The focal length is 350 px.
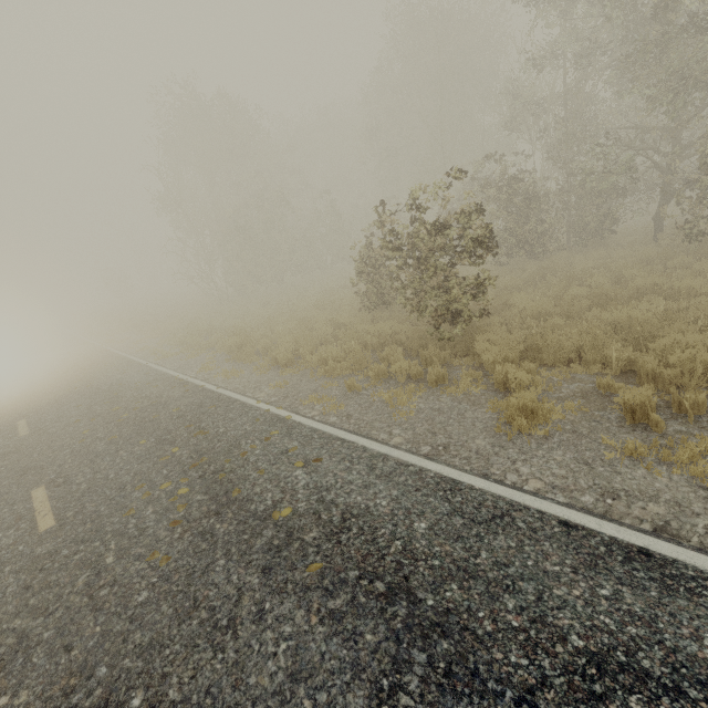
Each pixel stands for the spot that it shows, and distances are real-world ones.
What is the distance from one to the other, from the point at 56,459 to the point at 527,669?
7.99 meters

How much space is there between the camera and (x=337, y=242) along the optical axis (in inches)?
1082

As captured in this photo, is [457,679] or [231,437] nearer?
[457,679]

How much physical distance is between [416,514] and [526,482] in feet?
4.56

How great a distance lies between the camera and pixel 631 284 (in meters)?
9.27

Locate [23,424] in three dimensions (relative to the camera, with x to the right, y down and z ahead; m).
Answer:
(-8.33, 1.77, 8.93)

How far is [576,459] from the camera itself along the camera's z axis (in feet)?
14.3

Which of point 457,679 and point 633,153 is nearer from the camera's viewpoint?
point 457,679

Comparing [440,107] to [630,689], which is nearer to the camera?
[630,689]

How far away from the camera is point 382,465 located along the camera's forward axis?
4.73 meters

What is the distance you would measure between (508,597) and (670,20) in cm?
1491

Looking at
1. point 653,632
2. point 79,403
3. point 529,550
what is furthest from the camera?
point 79,403

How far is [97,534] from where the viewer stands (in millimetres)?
4422

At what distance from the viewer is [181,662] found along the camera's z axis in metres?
2.80

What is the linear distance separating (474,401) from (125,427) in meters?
7.07

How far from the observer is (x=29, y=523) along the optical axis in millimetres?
4926

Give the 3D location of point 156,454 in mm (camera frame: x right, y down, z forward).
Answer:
(-3408, 1728, 6109)

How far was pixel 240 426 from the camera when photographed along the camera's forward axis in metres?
6.57

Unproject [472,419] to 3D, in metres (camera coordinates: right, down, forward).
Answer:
(1.88, 1.04, 5.61)

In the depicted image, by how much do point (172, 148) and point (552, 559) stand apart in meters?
32.7

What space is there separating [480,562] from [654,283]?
10030mm

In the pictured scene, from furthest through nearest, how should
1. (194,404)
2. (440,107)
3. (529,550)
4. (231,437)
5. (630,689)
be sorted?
(440,107) → (194,404) → (231,437) → (529,550) → (630,689)

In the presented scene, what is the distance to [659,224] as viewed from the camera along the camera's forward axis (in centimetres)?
1462
